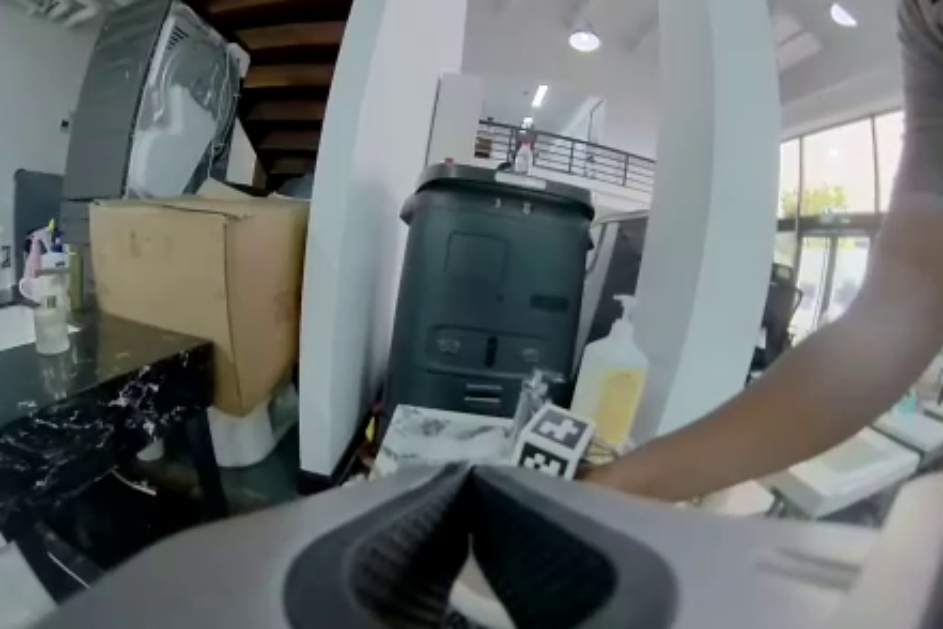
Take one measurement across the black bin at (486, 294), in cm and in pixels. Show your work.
Real size ≈ 53.1 cm
Edges: (400, 285), (581, 303)
Apparent size = √((581 − 400)² + (303 − 285)²) = 182 px
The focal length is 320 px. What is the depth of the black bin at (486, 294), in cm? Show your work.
Distance from the camera = focal length × real size ÷ apparent size = 320 × 53.1 ÷ 182 = 93.4 cm
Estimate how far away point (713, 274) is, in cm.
55.5
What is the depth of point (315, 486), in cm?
84.9
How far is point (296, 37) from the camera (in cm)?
145.8
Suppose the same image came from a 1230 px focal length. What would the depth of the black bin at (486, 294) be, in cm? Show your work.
Distance from the camera = focal length × real size ÷ apparent size = 1230 × 53.1 ÷ 182 = 358.9 cm
